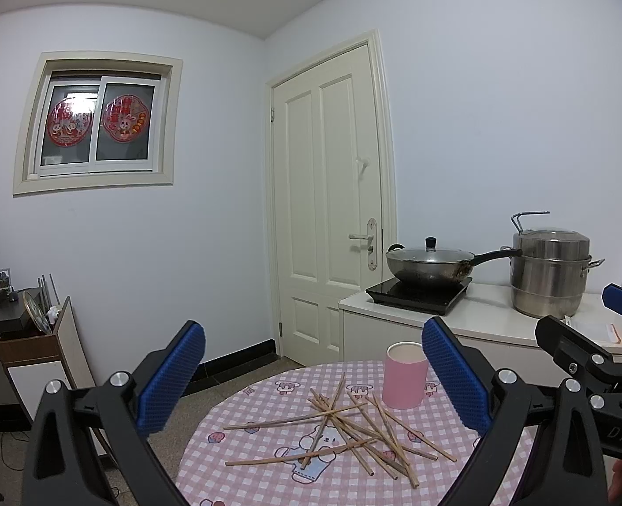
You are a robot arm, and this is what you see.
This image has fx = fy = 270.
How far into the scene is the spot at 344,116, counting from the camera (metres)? 1.340 m
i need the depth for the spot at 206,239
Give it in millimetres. 1620 mm
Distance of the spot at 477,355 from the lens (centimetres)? 7.8 cm
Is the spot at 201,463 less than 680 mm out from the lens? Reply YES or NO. YES
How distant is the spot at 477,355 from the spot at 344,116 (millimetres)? 1485 mm
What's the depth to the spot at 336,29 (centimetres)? 126.3 cm
